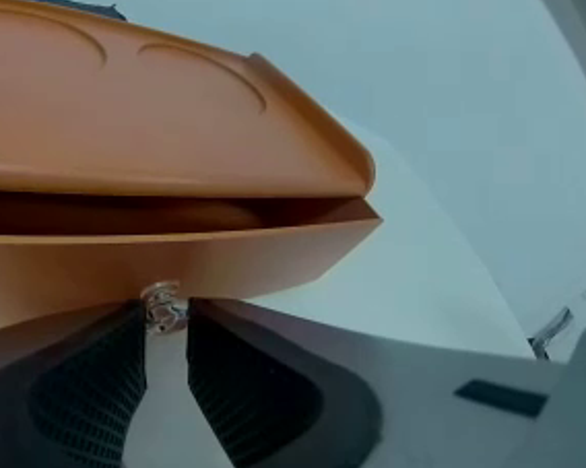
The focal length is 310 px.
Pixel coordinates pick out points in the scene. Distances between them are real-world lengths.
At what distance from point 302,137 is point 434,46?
83.7 cm

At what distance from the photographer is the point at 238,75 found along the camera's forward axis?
17.4 cm

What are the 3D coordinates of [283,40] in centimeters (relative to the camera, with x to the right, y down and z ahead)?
(0.6, -44.6, 65.7)

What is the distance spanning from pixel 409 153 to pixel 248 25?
25.56 inches

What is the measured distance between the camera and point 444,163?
1088 mm

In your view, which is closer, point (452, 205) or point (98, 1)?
point (98, 1)

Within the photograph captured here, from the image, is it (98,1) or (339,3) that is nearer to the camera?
(98,1)

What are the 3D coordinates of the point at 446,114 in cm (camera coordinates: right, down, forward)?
(48.9, -33.2, 94.3)

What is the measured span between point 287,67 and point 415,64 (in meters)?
0.362

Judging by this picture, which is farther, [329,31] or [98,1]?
[329,31]

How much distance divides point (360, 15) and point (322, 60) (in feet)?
0.467

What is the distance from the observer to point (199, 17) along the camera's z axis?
0.563m

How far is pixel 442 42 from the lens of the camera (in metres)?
0.766

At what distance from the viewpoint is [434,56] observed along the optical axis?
791 millimetres

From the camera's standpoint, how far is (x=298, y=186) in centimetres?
14.3

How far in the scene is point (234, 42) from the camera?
62.8 cm

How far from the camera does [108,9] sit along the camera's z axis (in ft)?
0.954
